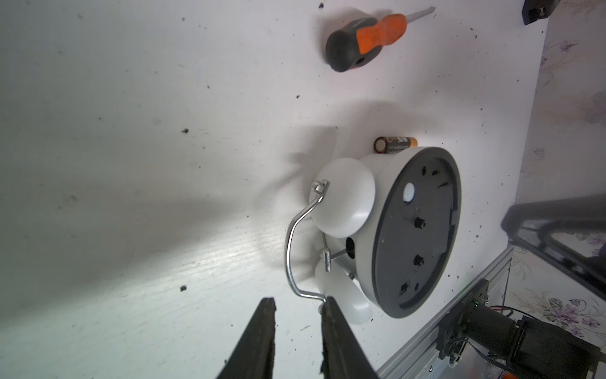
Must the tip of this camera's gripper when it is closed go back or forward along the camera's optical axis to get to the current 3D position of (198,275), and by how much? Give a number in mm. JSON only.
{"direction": "forward", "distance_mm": 28}

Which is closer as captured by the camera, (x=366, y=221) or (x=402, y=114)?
(x=366, y=221)

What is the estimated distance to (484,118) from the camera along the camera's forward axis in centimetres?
32.3

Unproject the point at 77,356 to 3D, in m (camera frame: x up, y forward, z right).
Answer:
(-0.074, 0.098, -0.103)

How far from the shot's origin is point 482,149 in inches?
13.36

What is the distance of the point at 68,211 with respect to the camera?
0.089 m

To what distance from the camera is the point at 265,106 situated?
12.8 cm

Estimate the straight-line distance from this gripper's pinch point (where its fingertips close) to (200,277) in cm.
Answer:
6.4

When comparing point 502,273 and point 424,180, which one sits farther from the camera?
point 502,273

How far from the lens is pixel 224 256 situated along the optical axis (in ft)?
0.425

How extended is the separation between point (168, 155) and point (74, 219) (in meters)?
0.044

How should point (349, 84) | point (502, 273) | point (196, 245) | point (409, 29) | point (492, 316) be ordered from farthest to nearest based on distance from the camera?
point (502, 273)
point (492, 316)
point (409, 29)
point (349, 84)
point (196, 245)

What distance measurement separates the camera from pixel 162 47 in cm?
9.7

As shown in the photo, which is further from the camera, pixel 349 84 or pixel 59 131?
pixel 349 84

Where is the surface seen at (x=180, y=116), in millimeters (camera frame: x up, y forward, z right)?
(33, 105, -59)

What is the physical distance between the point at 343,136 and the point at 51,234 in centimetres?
16.8

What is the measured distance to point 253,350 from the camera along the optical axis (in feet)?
0.213

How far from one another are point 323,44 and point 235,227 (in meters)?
0.127

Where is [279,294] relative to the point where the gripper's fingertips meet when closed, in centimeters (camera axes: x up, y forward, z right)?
(-2.4, 6.2, -1.5)

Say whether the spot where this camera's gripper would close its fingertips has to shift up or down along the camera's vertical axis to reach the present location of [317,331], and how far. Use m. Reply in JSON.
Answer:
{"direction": "down", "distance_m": 0.070}

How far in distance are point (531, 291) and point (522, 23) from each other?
0.615 metres

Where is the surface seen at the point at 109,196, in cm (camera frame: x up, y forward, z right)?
(-0.4, 9.5, -8.5)

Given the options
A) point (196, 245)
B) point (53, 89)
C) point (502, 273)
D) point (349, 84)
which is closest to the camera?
point (53, 89)

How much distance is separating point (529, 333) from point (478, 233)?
0.149 meters

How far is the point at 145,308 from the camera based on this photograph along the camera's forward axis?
0.111m

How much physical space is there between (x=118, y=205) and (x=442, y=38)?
310 millimetres

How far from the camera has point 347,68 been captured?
138 mm
